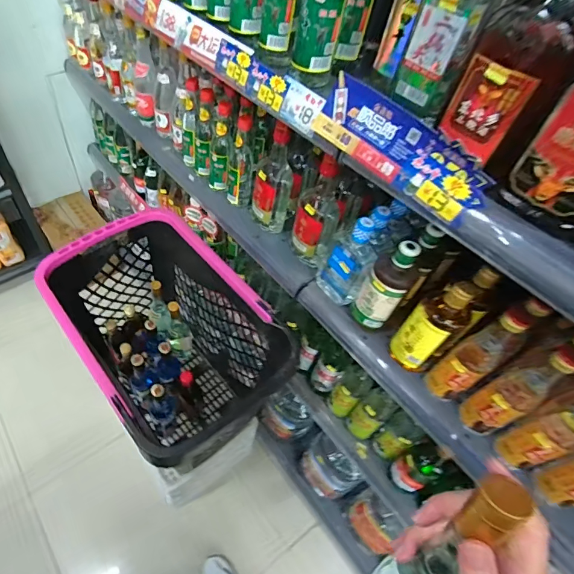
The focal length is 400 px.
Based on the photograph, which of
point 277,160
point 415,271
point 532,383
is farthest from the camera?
point 277,160

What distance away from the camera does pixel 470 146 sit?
477 mm

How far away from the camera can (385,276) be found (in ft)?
2.222

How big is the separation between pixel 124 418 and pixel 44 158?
131.0 centimetres

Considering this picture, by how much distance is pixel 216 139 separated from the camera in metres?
0.871

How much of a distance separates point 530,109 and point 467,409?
43.8cm

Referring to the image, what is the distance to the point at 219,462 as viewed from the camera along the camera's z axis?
4.125ft

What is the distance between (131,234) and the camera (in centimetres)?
99.7

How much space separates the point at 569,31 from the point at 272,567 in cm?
135.5

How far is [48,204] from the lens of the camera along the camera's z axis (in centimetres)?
158.3

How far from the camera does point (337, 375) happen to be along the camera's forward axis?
0.928 metres

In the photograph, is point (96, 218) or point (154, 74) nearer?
point (154, 74)

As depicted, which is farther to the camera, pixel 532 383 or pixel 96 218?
pixel 96 218

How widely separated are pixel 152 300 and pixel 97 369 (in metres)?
0.437

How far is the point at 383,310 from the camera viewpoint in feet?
2.339

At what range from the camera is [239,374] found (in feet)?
3.584

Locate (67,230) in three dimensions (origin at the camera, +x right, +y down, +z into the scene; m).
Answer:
(-0.887, -0.225, 1.468)

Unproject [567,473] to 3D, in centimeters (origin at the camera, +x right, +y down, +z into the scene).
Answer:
(35.3, 24.3, 59.3)

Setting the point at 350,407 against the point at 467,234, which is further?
the point at 350,407

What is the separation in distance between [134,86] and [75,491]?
119.9 centimetres

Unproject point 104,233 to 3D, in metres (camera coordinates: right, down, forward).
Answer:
(-0.456, -0.131, 0.919)

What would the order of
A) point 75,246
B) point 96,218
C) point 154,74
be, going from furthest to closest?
point 96,218 → point 154,74 → point 75,246

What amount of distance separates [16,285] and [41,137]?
0.635 m
